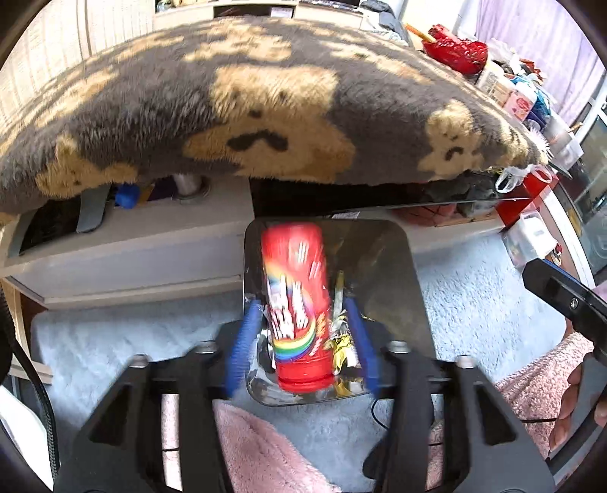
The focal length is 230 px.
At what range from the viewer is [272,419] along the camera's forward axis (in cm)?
32.8

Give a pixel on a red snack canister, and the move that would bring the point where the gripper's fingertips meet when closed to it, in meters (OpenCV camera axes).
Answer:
(296, 303), offset (-0.003, -0.006, -0.020)

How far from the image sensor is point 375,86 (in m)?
0.135

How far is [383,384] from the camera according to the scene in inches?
2.49

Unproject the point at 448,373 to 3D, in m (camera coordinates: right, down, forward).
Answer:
(0.051, 0.046, 0.061)

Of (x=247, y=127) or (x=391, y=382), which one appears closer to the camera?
(x=391, y=382)

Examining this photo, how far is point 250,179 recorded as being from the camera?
299 millimetres

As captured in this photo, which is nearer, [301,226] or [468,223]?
[301,226]

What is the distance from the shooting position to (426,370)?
64 millimetres

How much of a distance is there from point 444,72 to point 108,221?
1.915 ft

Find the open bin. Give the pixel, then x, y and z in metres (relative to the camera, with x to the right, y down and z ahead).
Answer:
(398, 288), at (0.106, 0.050, 0.243)

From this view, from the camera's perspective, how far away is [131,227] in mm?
227

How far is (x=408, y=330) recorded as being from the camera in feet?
0.736

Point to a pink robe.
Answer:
(258,451)

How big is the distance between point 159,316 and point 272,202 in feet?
1.061

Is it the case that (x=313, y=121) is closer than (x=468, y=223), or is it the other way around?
(x=313, y=121)

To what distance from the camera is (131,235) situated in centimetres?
22.4

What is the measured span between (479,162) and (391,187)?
14.4cm

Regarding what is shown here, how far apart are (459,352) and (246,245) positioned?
1.812ft

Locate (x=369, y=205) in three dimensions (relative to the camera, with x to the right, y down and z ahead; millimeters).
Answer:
(90, -53, 311)
